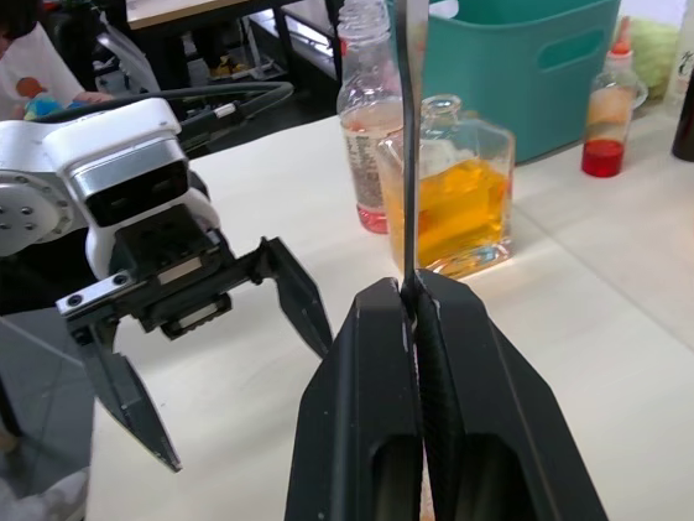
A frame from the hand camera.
Give an estimate of the distance between the point at [565, 448] and the person at [6, 36].
a) 209.5 centimeters
b) 111.7 centimeters

b

What is the distance between the camera and the point at [462, 144]?
a) 81.4 centimeters
b) 34.3 centimeters
c) 52.8 centimeters

b

Range to the person at [6, 36]?
a) 141.0 centimeters
b) 367.8 centimeters
c) 227.7 centimeters
d) 87.3 centimeters

d

